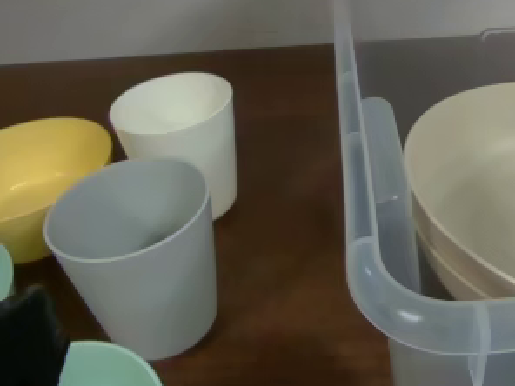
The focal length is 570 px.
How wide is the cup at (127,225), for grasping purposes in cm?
6.6cm

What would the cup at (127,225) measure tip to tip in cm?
10.1cm

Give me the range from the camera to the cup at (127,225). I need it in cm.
29.9cm

